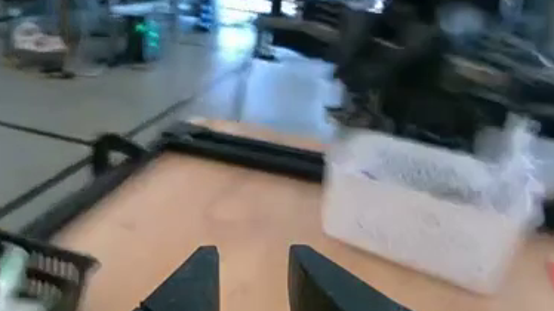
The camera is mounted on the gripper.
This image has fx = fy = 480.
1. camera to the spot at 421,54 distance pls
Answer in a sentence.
The distance from the camera to the spot at 421,54 comes out to 0.38 meters.
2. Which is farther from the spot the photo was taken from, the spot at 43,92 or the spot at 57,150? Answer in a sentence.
Of the spot at 43,92 and the spot at 57,150, the camera is farther from the spot at 43,92.
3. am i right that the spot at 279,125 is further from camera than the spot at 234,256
yep
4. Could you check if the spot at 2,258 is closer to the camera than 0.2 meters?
nope
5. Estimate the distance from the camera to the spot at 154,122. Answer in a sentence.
From where the picture was taken, the spot at 154,122 is about 3.31 meters away.
